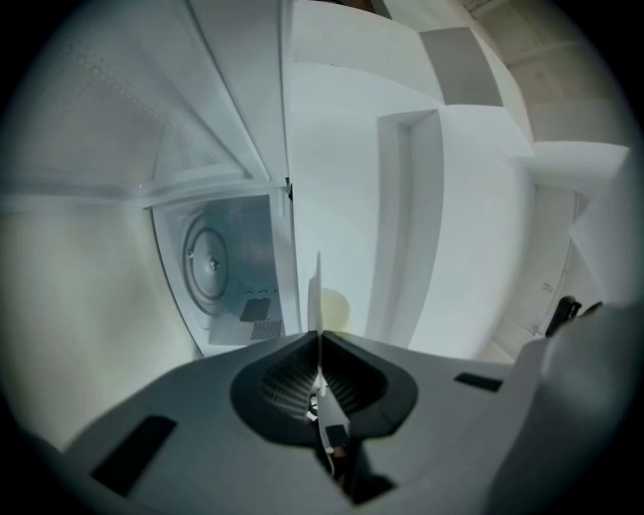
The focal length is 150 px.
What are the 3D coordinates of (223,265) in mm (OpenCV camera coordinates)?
(-272, 24, 379)

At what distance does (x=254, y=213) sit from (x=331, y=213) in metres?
0.245

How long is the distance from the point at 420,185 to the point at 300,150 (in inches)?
17.32

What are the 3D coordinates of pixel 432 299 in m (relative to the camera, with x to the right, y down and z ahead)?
(0.425, 0.166, 0.499)

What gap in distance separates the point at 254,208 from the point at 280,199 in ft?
0.852

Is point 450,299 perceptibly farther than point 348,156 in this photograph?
Yes

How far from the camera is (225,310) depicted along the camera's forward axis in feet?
1.112

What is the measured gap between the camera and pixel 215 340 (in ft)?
0.844

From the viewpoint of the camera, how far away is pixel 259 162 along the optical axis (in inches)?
4.15

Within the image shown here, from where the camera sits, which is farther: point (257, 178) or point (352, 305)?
point (352, 305)

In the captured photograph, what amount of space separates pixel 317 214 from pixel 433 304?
22.17 inches

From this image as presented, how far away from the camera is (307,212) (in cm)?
48.0

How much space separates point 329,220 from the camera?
19.71 inches

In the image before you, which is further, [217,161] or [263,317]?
[263,317]

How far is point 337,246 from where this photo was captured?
0.533 metres

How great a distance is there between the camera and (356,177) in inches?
18.60

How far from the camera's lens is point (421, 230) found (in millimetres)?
500
